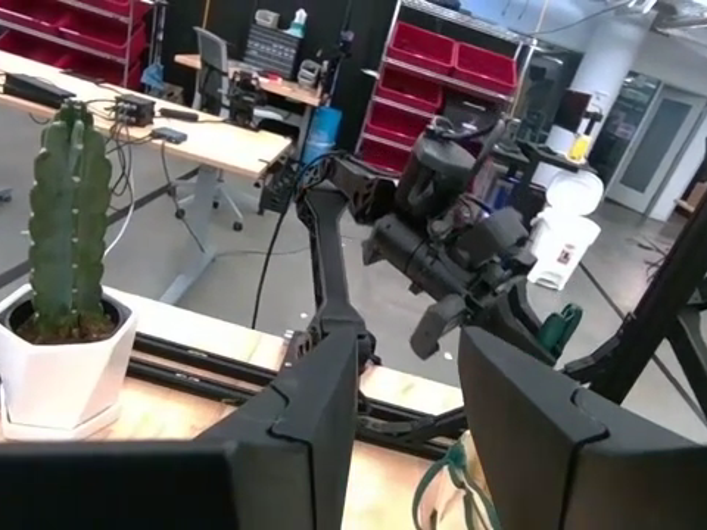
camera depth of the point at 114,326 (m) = 0.6
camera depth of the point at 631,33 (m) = 4.4
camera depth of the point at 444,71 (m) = 4.2
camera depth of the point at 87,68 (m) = 4.4
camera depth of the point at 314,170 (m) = 0.7
